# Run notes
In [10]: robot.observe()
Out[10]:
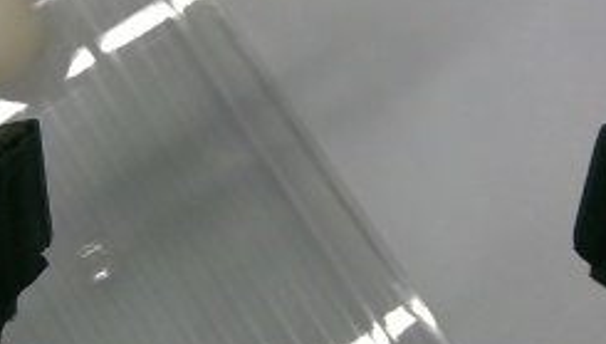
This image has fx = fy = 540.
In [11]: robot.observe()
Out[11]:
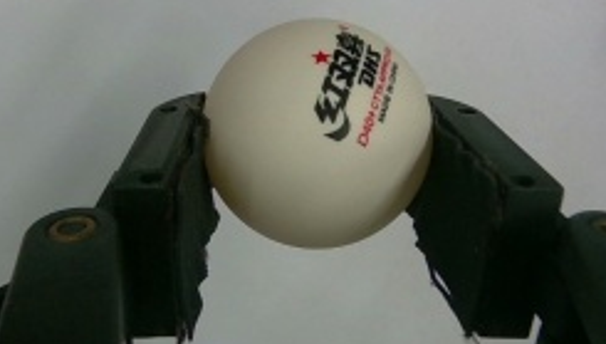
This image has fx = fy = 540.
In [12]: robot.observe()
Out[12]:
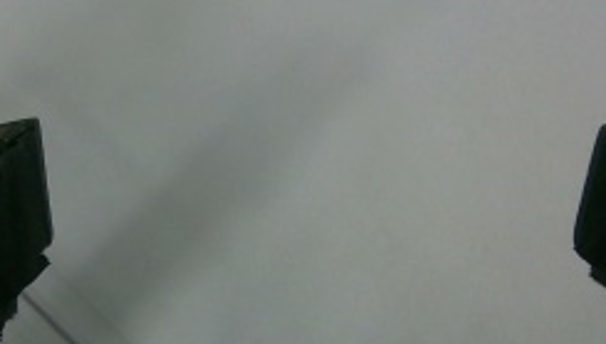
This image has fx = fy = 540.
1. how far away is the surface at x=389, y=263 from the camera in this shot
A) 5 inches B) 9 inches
B
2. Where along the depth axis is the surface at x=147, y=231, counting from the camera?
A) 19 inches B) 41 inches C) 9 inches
C
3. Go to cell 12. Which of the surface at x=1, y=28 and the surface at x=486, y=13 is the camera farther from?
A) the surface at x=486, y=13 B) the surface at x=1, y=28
A
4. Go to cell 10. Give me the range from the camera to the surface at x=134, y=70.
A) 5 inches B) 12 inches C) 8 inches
C
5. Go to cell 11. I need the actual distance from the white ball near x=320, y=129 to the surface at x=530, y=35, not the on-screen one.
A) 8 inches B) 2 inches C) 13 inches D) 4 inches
A
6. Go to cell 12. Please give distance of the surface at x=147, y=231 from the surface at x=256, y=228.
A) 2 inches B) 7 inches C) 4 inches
A
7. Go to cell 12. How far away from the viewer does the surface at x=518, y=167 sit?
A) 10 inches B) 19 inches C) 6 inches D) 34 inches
A
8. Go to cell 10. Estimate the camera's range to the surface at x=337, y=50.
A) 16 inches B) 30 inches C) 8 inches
C
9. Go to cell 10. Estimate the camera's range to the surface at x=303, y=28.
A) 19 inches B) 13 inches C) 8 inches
C
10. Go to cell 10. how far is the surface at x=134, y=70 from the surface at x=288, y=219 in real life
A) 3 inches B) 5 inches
A
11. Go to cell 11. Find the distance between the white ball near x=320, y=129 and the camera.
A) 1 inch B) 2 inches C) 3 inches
C
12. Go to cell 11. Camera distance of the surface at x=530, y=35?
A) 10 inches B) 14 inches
A
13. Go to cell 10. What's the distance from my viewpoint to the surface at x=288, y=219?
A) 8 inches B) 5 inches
A
